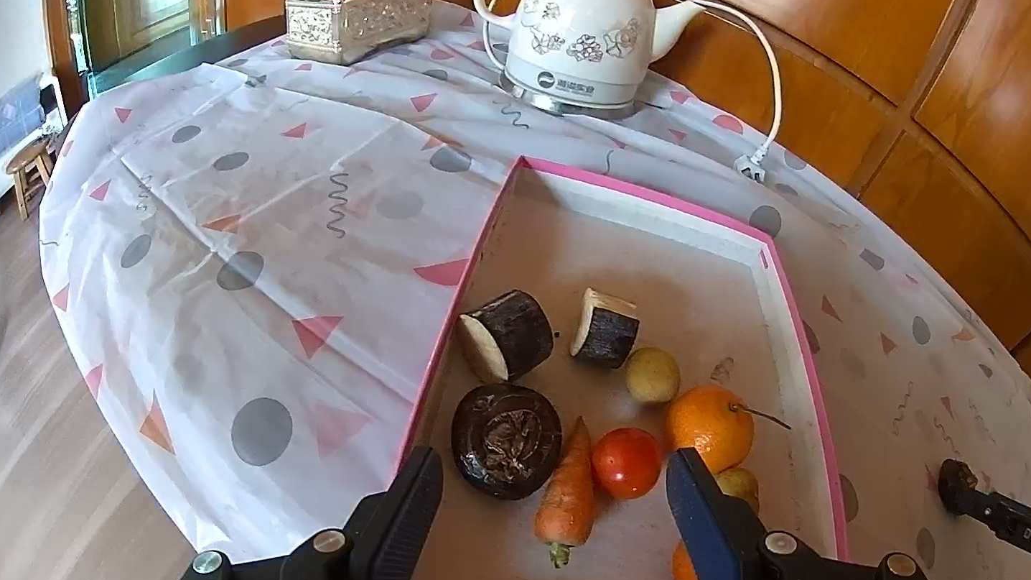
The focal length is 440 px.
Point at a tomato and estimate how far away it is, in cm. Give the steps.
Position in the image: (627, 463)
Edges: (627, 427), (627, 499)
Apparent size = 499 − 427 = 72 px
Actual size ≈ 2.8 cm
Distance from the camera = focal length × actual size / apparent size = 440 × 2.8 / 72 = 17.1 cm
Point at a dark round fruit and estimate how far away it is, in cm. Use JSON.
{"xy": [507, 440], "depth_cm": 15.5}
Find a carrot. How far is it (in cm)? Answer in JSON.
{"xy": [568, 494], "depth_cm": 15.2}
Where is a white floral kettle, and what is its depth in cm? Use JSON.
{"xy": [582, 31], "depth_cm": 33.4}
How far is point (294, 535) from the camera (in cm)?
13.9
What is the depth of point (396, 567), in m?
0.07
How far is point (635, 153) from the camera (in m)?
0.33
